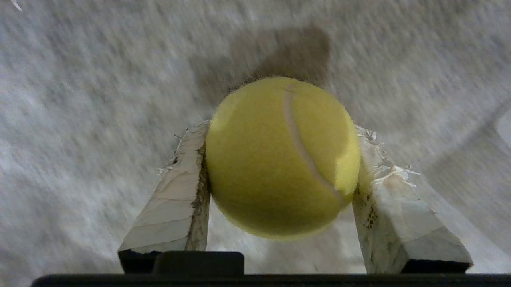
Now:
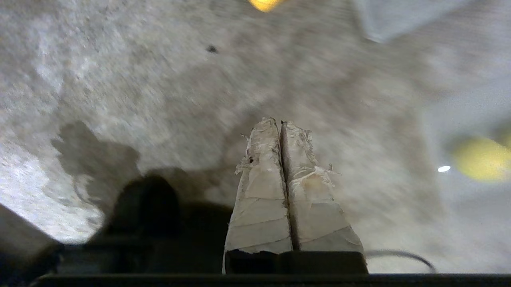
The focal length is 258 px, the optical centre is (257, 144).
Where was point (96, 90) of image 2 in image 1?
out of view
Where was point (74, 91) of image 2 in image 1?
out of view
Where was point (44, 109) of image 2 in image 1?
out of view
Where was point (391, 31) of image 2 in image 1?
out of view
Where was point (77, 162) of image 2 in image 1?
out of view
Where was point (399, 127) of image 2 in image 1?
[463, 159]
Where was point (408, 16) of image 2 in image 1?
out of view
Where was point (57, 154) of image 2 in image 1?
out of view
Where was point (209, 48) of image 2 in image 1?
out of view
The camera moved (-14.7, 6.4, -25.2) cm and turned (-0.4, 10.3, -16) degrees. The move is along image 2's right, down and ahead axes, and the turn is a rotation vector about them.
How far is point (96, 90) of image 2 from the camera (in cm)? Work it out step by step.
Match in image 1: out of view, so can't triangulate
Estimated depth ≈ 44.3 cm
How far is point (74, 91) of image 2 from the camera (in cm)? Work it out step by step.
Match in image 1: out of view, so can't triangulate
Estimated depth ≈ 44.8 cm
